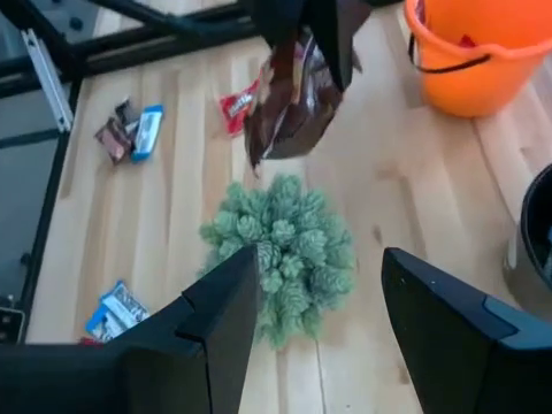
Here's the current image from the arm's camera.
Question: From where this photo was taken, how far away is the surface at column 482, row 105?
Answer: ~16 inches

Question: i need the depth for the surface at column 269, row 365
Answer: ~15 inches

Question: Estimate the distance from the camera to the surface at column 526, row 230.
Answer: ~11 inches

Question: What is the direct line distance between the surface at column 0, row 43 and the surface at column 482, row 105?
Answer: ~104 inches

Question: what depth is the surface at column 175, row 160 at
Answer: ~21 inches

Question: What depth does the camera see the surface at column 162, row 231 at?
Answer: ~19 inches

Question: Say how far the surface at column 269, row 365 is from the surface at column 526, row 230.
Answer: ~11 inches

